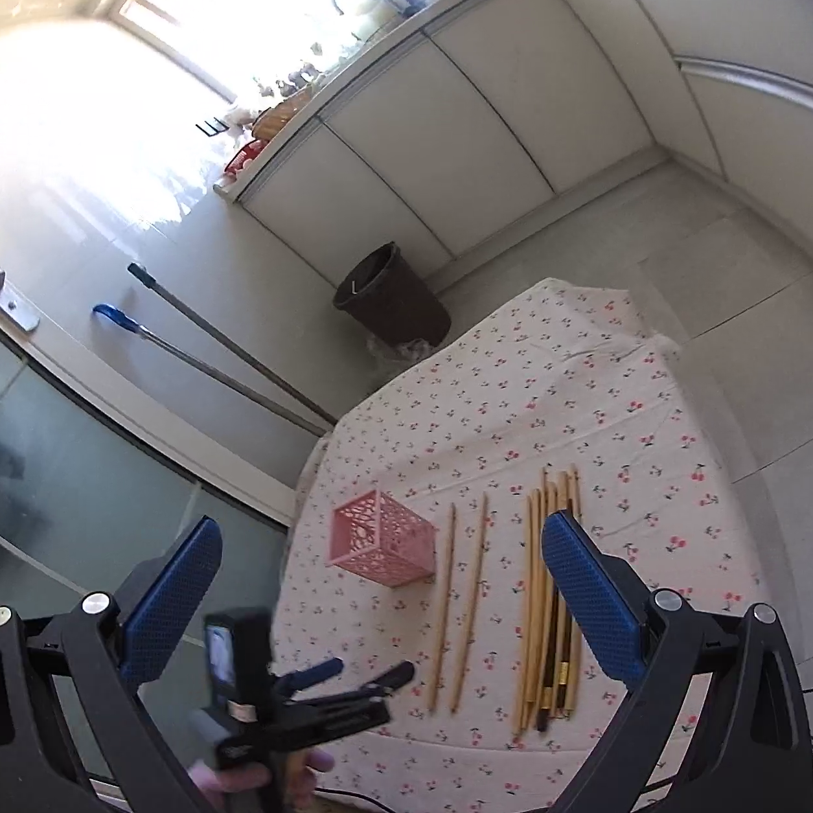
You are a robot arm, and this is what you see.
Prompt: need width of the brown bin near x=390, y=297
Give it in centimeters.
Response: It's about 22.0 centimeters across.

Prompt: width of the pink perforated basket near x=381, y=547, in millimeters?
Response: Around 126 millimeters, I'd say.

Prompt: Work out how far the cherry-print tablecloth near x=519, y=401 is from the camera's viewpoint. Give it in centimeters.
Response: Its depth is about 46.4 centimeters.

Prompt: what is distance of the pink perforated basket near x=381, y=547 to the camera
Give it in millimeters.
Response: Close to 366 millimeters.

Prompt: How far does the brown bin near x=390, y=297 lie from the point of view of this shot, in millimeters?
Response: I'd say 1073 millimeters.

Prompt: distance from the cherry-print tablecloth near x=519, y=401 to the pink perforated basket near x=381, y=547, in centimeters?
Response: Estimated: 24.0 centimeters.

